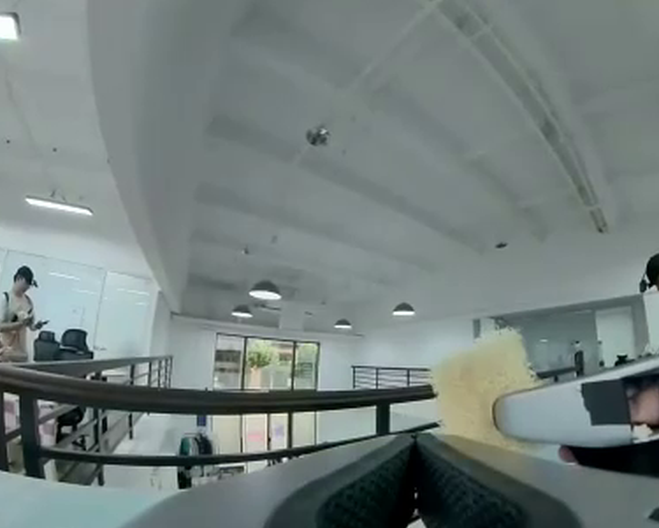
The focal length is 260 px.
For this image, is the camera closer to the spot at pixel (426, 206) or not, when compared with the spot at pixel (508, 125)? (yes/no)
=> no
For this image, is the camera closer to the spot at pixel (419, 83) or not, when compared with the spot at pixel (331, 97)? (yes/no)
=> yes
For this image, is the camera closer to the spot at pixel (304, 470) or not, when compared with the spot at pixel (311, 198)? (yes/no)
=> yes
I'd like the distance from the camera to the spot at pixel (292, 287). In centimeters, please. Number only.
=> 643
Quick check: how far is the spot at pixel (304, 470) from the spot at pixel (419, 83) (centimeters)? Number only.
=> 289
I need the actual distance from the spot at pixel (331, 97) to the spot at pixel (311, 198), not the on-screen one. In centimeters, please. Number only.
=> 165
